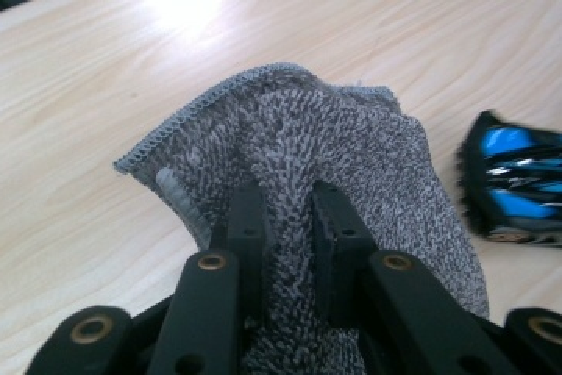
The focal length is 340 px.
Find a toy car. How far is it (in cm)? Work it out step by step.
Position in the image: (520, 160)
Opposite edges: (521, 125), (521, 242)
Size in pixels = 242 - 125 = 117 px
Physical size ~ 6.6 cm
Depth = focal length * physical size / size in pixels = 340 * 6.6 / 117 = 19.2 cm
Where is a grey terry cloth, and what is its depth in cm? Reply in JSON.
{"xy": [283, 130], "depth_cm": 11.4}
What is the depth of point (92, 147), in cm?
21.9
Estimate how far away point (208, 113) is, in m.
0.117
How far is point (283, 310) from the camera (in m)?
0.087
